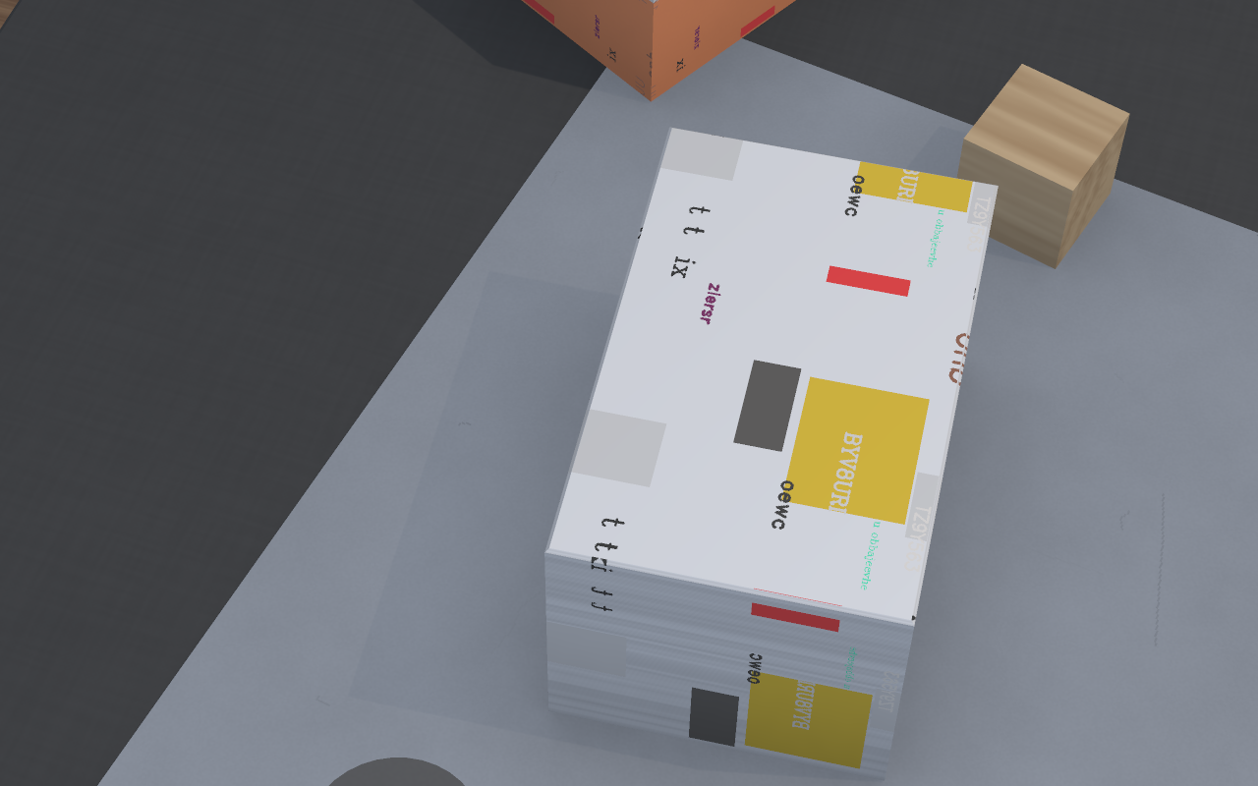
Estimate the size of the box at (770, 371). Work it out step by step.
Real span ≈ 13.7 cm
Edge pixels: (700, 742), (812, 152)
Apparent span = √((812 − 700)² + (742 − 152)²) = 601 px
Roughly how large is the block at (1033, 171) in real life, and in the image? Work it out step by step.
Real span ≈ 4.3 cm
Edge pixels: (999, 242), (1074, 88)
Apparent span = √((1074 − 999)² + (242 − 88)²) = 171 px
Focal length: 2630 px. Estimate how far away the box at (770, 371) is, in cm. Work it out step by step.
Distance from the camera = focal length × real span ÷ apparent span = 2630 × 13.7 ÷ 601 = 60.0 cm
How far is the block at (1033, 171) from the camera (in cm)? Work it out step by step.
Distance from the camera = focal length × real span ÷ apparent span = 2630 × 4.3 ÷ 171 = 66.1 cm
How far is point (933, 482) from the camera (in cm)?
55.1
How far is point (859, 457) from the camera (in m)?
0.555
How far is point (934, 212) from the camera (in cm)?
59.5
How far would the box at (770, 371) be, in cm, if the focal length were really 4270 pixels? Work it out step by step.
Distance from the camera = focal length × real span ÷ apparent span = 4270 × 13.7 ÷ 601 = 97.3 cm
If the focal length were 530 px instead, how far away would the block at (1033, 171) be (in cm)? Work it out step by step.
Distance from the camera = focal length × real span ÷ apparent span = 530 × 4.3 ÷ 171 = 13.3 cm
